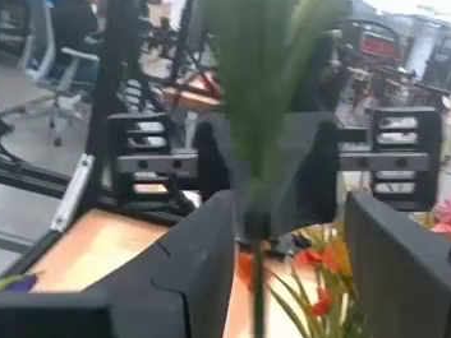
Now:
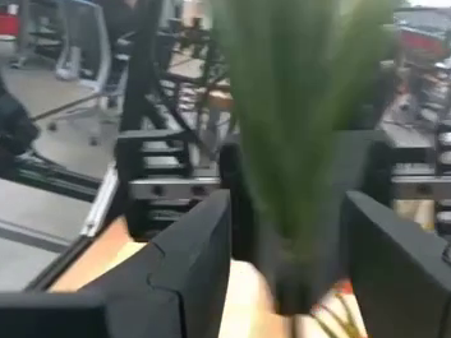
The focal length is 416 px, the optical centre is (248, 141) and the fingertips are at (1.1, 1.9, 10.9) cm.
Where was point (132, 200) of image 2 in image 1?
[118, 175]
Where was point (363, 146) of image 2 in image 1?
[314, 125]
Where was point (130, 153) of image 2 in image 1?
[117, 133]
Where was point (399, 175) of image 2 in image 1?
[345, 151]
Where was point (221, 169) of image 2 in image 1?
[197, 147]
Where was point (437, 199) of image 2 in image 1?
[373, 171]
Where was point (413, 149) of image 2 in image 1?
[356, 131]
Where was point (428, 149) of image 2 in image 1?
[368, 131]
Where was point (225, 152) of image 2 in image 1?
[204, 130]
